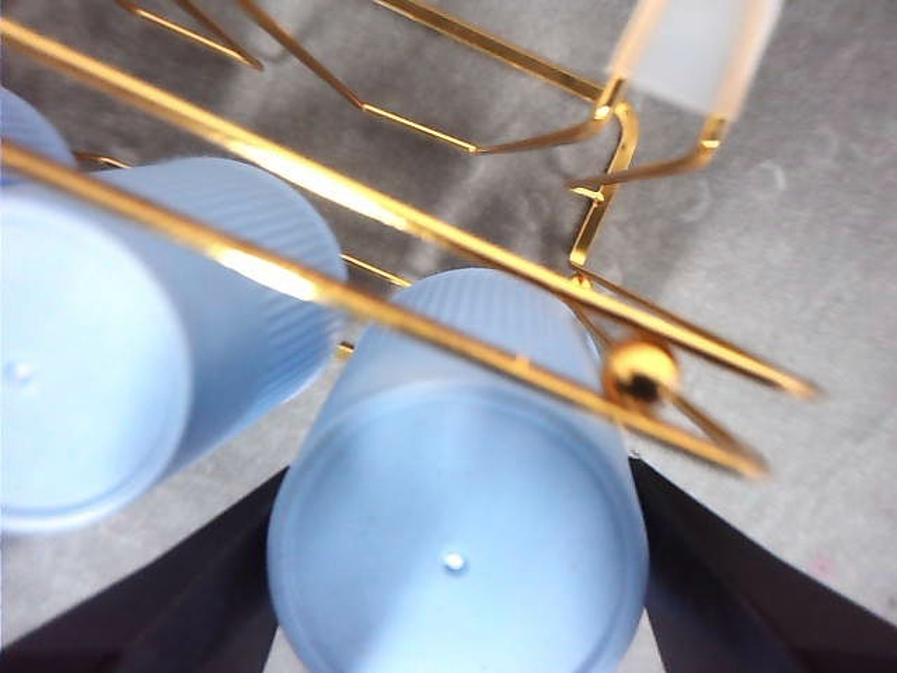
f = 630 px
Q: Please say distance from gripper finger tip until the cup @ x=454, y=548. A rough figure will do.
A: About 3 centimeters
